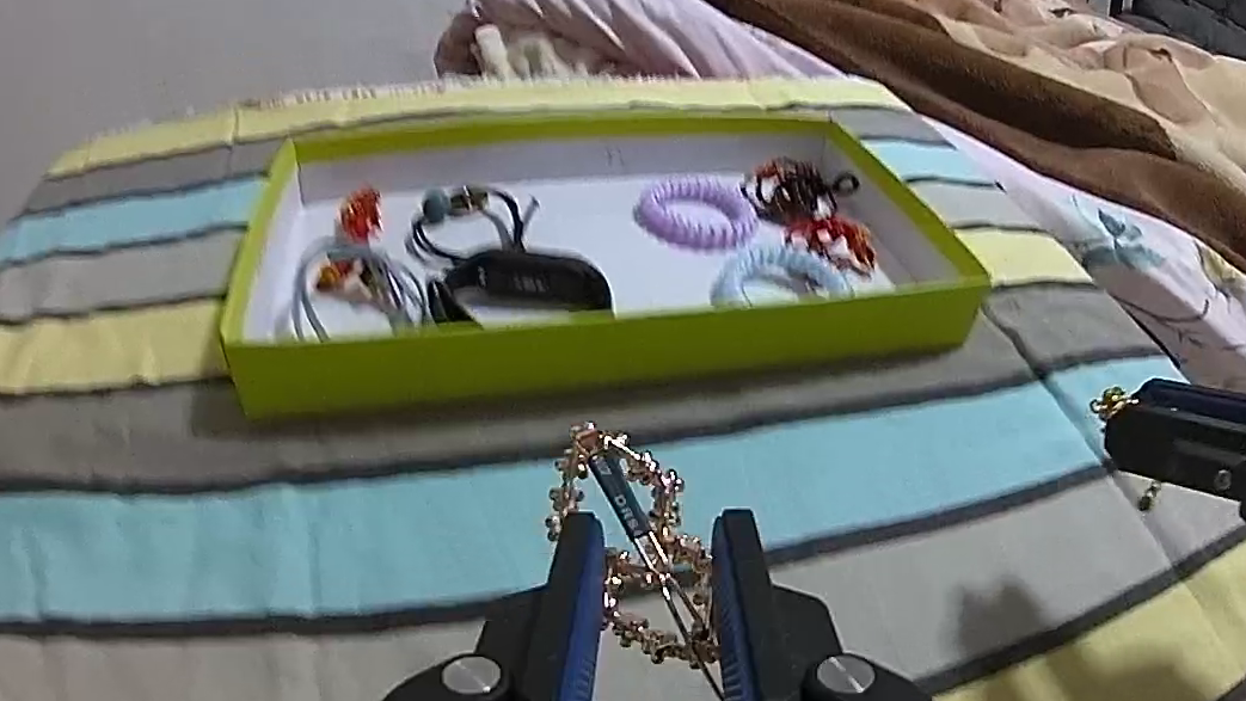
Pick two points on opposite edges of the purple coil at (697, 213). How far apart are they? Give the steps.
Actual span ≈ 5.5 cm
Endpoints: (636, 213), (756, 213)
Span in pixels = 756 - 636 = 120 px
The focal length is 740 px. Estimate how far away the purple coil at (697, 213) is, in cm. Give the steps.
Depth = focal length * actual span / span in pixels = 740 * 5.5 / 120 = 33.9 cm
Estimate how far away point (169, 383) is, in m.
0.223
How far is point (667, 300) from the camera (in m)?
0.284
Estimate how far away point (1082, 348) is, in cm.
28.6
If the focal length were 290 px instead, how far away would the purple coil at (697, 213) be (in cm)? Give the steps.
Depth = focal length * actual span / span in pixels = 290 * 5.5 / 120 = 13.3 cm
